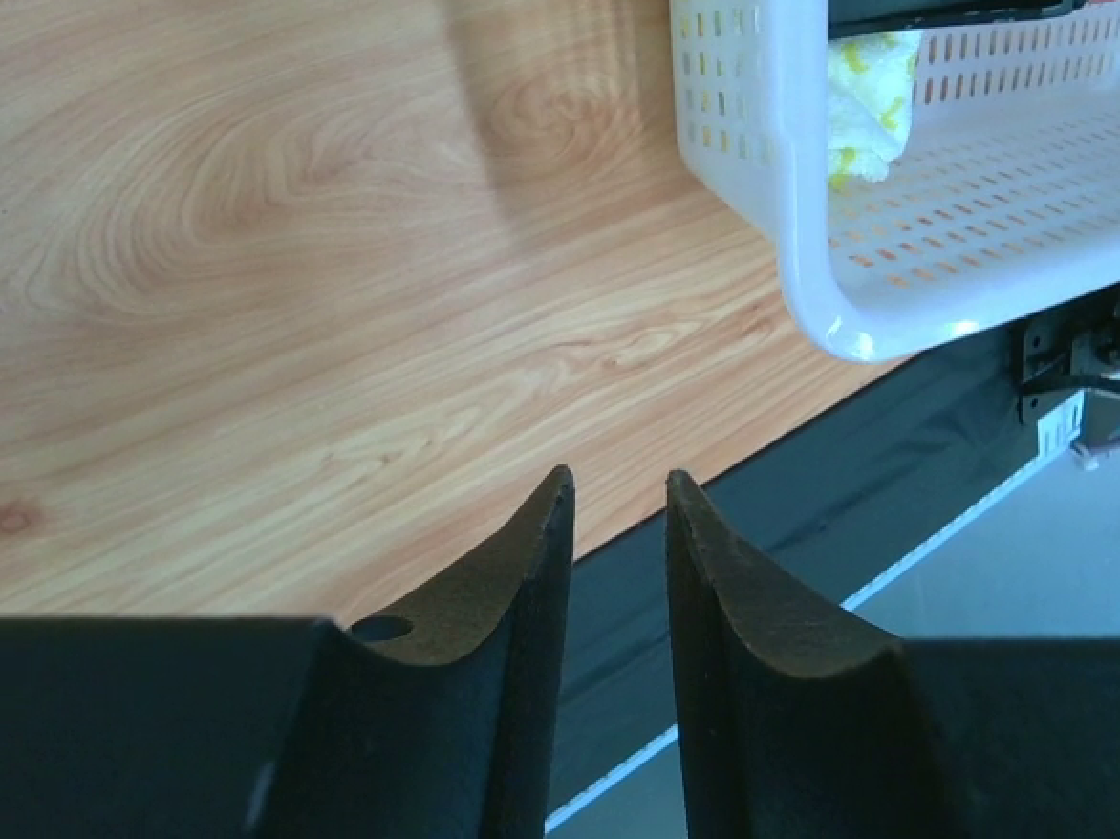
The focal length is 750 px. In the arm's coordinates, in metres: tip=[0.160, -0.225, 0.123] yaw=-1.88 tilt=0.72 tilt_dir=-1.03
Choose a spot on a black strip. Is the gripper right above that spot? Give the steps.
Black strip: at (876, 474)
Going straight down, the gripper lands at: (443, 343)
Error right in the image ≈ 0.218 m
Error up in the image ≈ -0.101 m
Image right, in the arm's axes = (cos(yaw), sin(yaw)) = (cos(-1.88), sin(-1.88)) = (-0.304, -0.953)
Image up, in the arm's axes = (-sin(yaw), cos(yaw)) = (0.953, -0.304)
Move = error right × image right + error up × image up = 0.218 × (-0.304, -0.953) + (-0.101) × (0.953, -0.304) = (-0.163, -0.177) m
New position = tip + move = (0.160, -0.225) + (-0.163, -0.177) = (-0.003, -0.402) m
Length of the move = √((-0.163)² + (-0.177)²) = 0.241 m
Lined up (within 0.02 m)? 0.241 ≥ 0.02, so no
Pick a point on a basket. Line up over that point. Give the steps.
Basket: at (1055, 174)
Going straight down, the gripper lands at: (443, 343)
Error right in the image ≈ 0.227 m
Error up in the image ≈ 0.051 m
Image right, in the arm's axes = (cos(yaw), sin(yaw)) = (cos(-1.88), sin(-1.88)) = (-0.304, -0.953)
Image up, in the arm's axes = (-sin(yaw), cos(yaw)) = (0.953, -0.304)
Move = error right × image right + error up × image up = 0.227 × (-0.304, -0.953) + 0.051 × (0.953, -0.304) = (-0.020, -0.232) m
New position = tip + move = (0.160, -0.225) + (-0.020, -0.232) = (0.140, -0.457) m
Length of the move = √((-0.020)² + (-0.232)²) = 0.233 m
Lined up before the move (within 0.02 m)? 0.233 ≥ 0.02, so no
